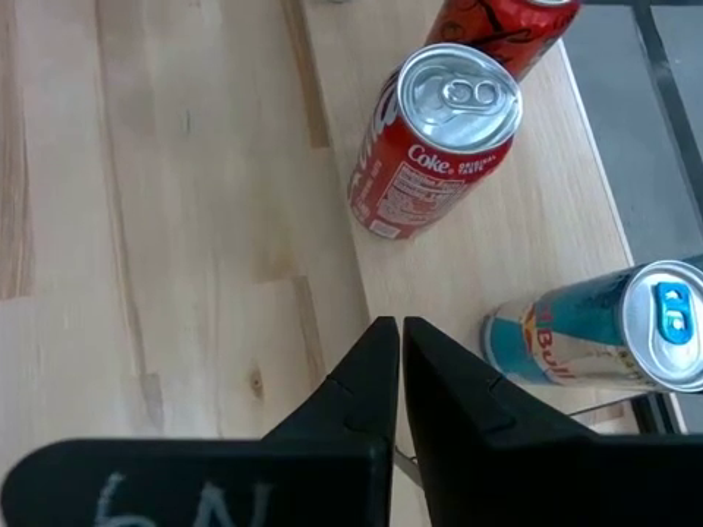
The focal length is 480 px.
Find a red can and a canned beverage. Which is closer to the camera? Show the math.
Red can: at (510, 28), depth ≈ 23.6 cm
Canned beverage: at (448, 109), depth ≈ 20.0 cm
Compare the depths: 20.0 < 23.6
Closer: canned beverage
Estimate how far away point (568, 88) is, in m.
0.372
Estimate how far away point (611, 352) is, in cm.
19.0
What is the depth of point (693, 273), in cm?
19.3
